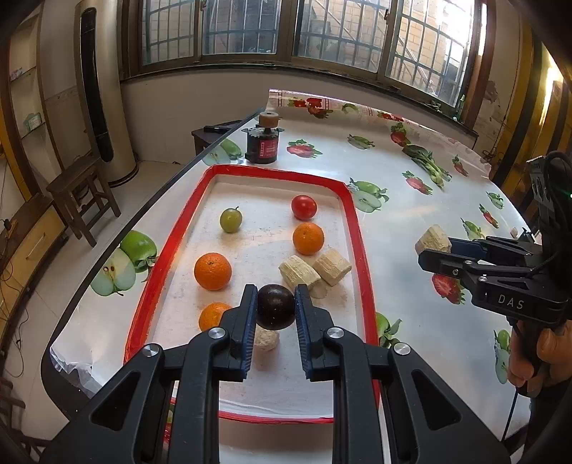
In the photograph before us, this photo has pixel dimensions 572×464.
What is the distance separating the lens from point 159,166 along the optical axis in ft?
5.702

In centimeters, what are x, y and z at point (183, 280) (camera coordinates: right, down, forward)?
(-9.5, 4.8, 21.3)

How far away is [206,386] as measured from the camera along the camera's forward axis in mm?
51

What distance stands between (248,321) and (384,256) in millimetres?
232

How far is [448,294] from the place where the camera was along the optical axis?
222 mm

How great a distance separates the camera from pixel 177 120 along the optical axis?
4.741 feet

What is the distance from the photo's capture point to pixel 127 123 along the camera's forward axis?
1488mm

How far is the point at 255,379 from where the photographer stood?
155 mm

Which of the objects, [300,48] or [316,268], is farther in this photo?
[300,48]

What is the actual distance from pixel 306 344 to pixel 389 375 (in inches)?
1.37

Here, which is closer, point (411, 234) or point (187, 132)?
point (411, 234)

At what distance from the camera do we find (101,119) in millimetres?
1092

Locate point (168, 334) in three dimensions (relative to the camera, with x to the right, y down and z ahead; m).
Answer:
(-0.097, 0.092, 0.171)

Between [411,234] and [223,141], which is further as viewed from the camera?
[223,141]

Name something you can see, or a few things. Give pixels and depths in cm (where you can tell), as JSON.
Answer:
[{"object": "stool", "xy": [74, 174]}, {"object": "red tomato", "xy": [303, 207], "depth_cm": 27.1}, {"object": "green grape-like fruit", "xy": [231, 220], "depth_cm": 25.0}, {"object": "black-and-red jar", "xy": [265, 145], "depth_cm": 36.1}, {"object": "dark purple round fruit", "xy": [275, 311], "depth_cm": 10.8}, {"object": "red-rimmed tray", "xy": [354, 223], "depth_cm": 26.3}]

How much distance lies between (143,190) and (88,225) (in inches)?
22.00

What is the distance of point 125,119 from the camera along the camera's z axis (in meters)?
1.457

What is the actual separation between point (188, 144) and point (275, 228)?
167.3cm
